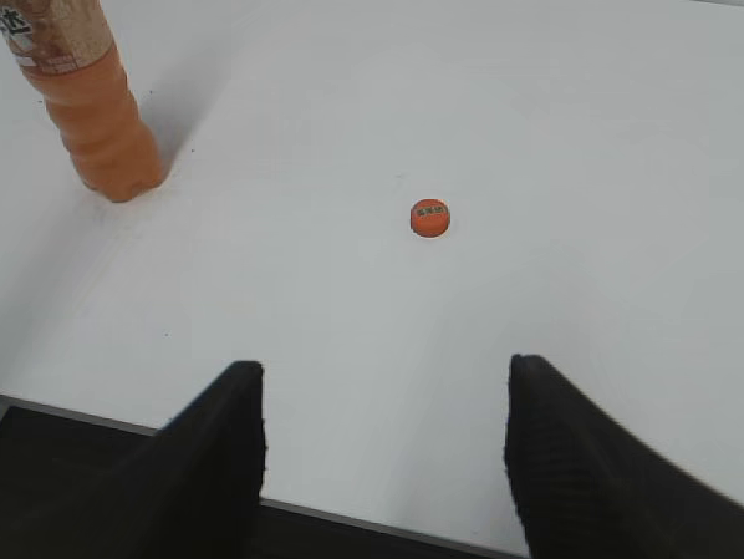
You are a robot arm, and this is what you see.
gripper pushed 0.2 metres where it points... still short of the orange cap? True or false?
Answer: true
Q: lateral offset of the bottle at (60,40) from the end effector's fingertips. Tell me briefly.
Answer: Around 0.186 metres to the left.
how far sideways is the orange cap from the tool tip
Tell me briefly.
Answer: Close to 0.037 metres to the right.
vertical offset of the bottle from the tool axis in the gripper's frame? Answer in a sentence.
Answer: Go 0.050 metres up.
